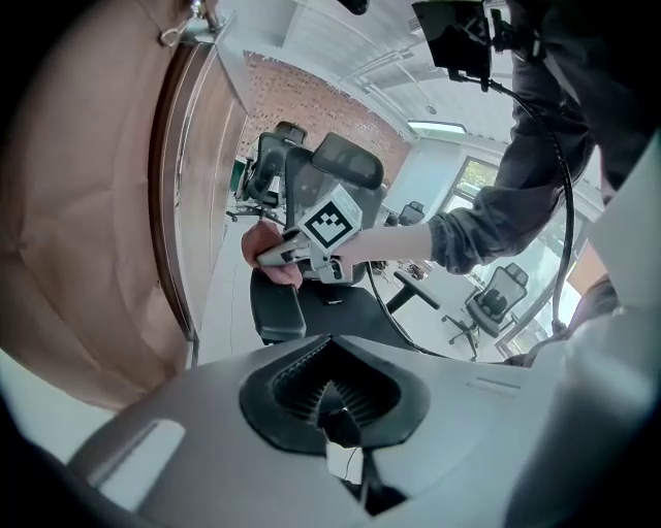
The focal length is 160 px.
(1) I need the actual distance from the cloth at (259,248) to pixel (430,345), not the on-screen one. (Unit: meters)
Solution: Somewhere around 1.66 m.
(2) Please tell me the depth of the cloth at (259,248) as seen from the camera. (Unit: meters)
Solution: The camera is 0.27 m from the cloth at (259,248).
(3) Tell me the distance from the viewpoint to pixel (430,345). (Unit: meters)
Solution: It's 1.22 m away.
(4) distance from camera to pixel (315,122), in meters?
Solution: 2.19 m or so.
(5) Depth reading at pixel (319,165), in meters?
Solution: I'd say 0.56 m.
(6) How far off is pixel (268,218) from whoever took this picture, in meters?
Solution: Pixel (268,218) sits about 1.77 m away.
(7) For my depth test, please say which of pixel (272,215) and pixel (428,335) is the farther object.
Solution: Pixel (272,215) is farther.
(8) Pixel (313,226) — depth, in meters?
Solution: It's 0.21 m away.
